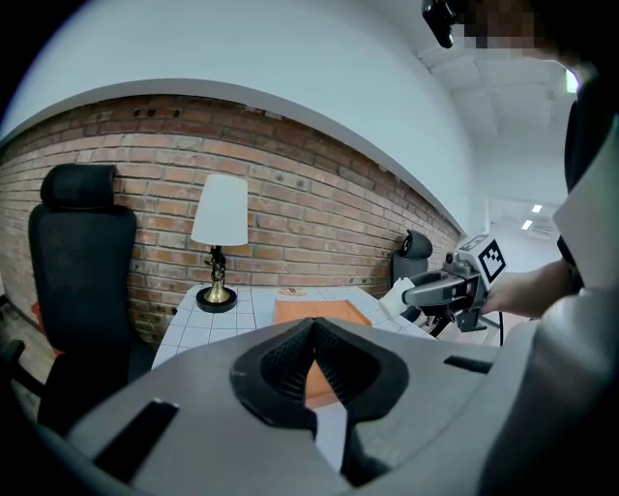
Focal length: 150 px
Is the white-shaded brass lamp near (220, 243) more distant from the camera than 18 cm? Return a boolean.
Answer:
true
